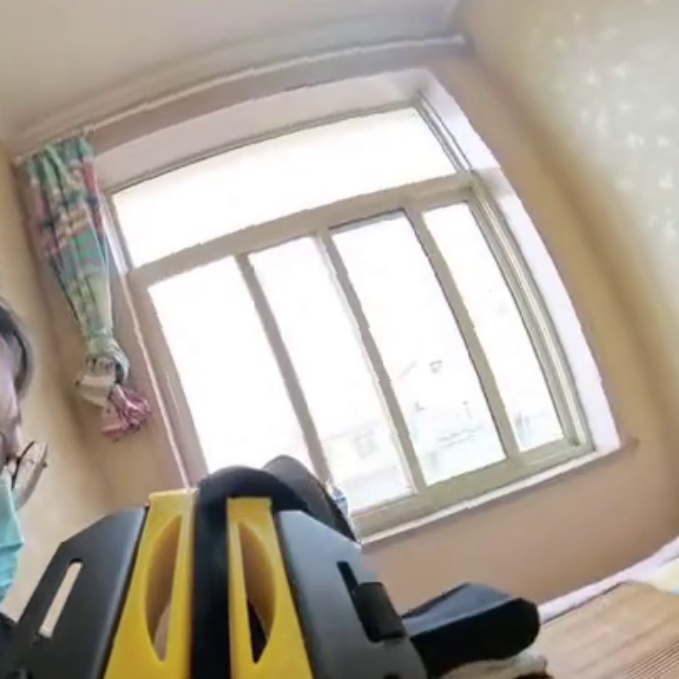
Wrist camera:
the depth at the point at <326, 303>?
2.10 m
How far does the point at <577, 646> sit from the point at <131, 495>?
1.56 m
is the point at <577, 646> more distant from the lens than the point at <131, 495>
No
